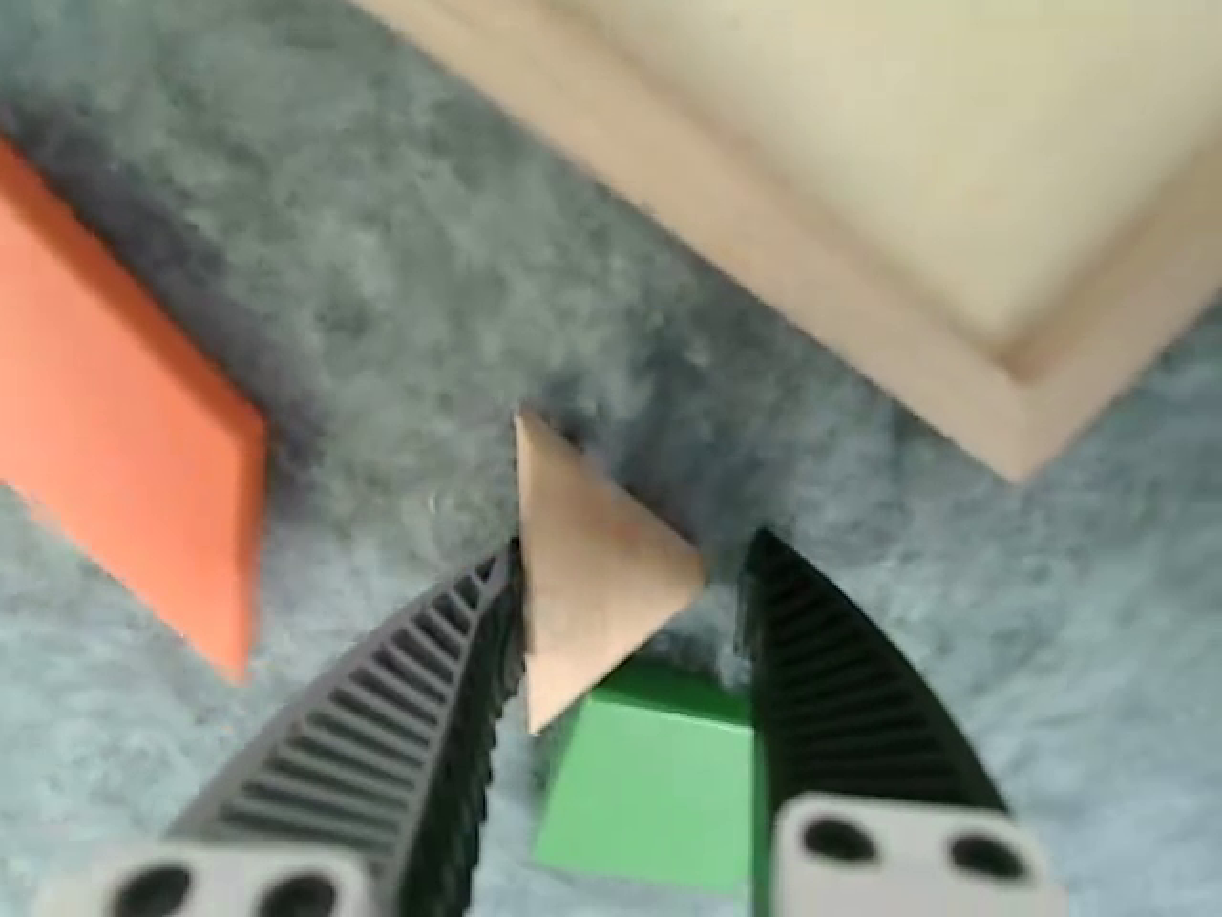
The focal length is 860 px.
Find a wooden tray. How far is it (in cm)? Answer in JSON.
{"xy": [969, 191], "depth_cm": 10.6}
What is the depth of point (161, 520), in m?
0.107
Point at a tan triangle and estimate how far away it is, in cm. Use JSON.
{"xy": [613, 574], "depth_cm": 11.9}
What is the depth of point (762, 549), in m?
0.120
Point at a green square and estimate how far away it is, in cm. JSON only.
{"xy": [652, 774], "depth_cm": 13.5}
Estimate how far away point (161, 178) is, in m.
0.099
